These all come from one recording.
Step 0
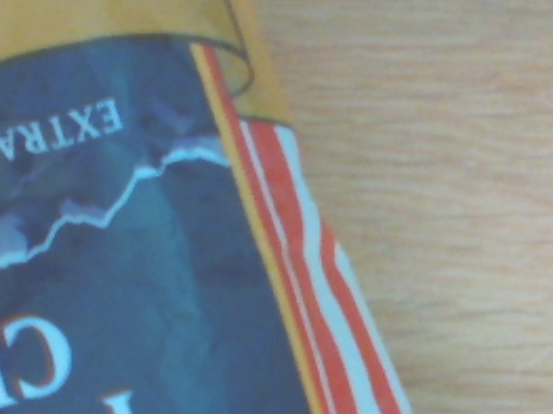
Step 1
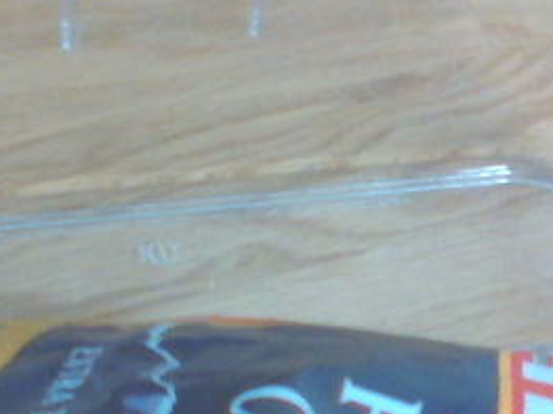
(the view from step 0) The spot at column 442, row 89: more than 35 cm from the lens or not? no
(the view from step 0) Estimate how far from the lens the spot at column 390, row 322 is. Looks like 20.1 cm.
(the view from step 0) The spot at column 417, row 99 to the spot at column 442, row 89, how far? 0.4 cm
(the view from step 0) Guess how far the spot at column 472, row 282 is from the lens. 20.3 cm.
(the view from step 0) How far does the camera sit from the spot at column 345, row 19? Somewhere near 20.6 cm.
